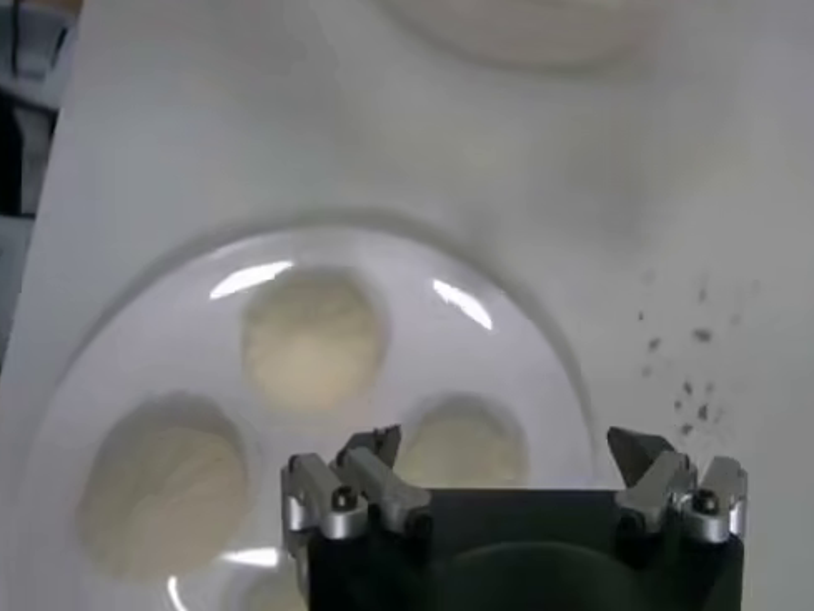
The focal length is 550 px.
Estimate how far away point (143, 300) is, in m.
0.307
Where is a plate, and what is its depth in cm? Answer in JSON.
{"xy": [468, 347], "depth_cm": 35.3}
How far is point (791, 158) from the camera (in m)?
0.425
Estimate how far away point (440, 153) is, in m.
0.375
